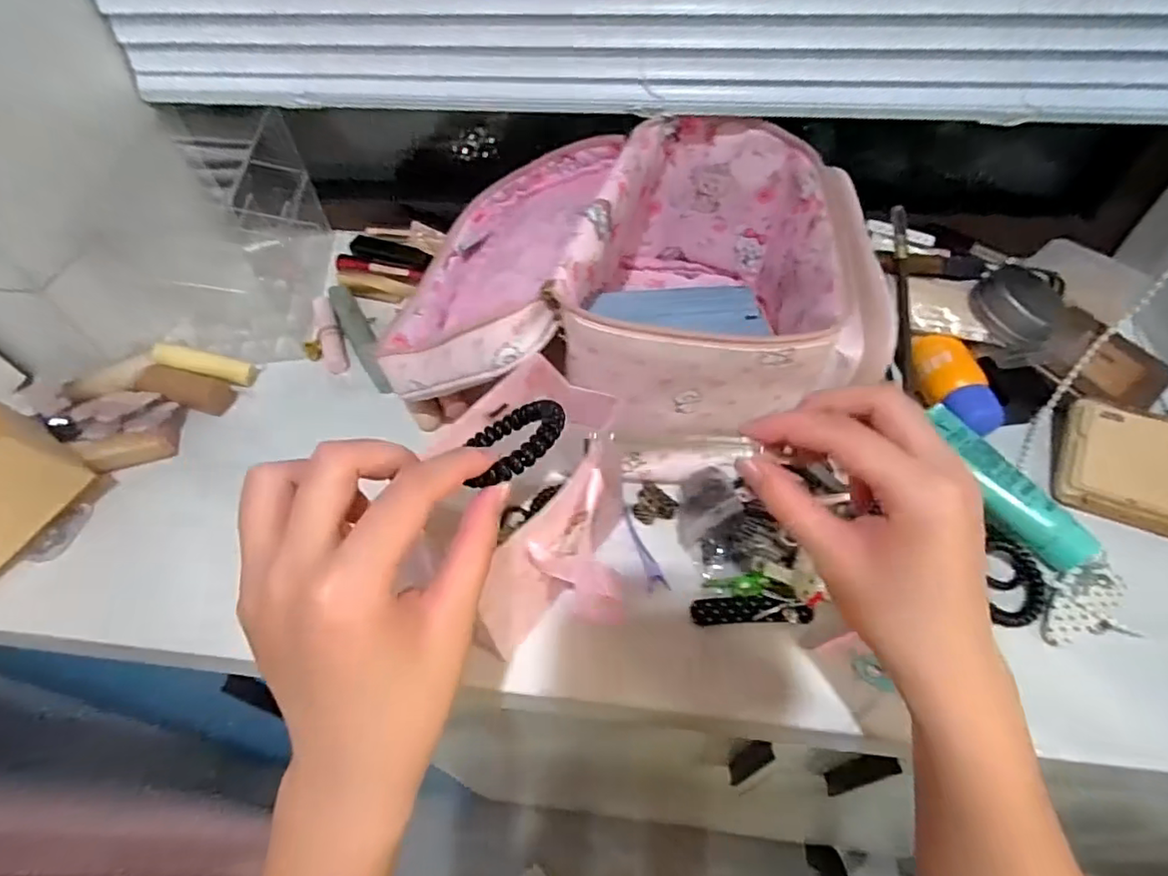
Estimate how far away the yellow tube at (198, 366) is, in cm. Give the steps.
Opposite edges: (152, 349), (257, 378)
Physical span ≈ 8.6 cm
Apparent span = √((257 - 152)² + (378 - 349)²) = 109 px
Focal length ≈ 580 px
Distance from the camera = focal length × physical span / apparent span = 580 × 8.6 / 109 = 45.8 cm
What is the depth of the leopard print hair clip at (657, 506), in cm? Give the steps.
Opposite edges: (632, 504), (679, 504)
Physical span ≈ 3.1 cm
Apparent span = 679 - 632 = 47 px
Distance from the camera = focal length × physical span / apparent span = 580 × 3.1 / 47 = 38.3 cm
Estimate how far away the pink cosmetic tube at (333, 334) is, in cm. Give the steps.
Opposite edges: (318, 298), (340, 374)
Physical span ≈ 6.8 cm
Apparent span = √((340 - 318)² + (374 - 298)²) = 79 px
Distance from the camera = focal length × physical span / apparent span = 580 × 6.8 / 79 = 49.9 cm
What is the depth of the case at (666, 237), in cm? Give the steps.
Opposite edges: (382, 371), (862, 211)
Physical span ≈ 37.0 cm
Apparent span = √((862 - 382)² + (371 - 211)²) = 506 px
Distance from the camera = focal length × physical span / apparent span = 580 × 37.0 / 506 = 42.4 cm
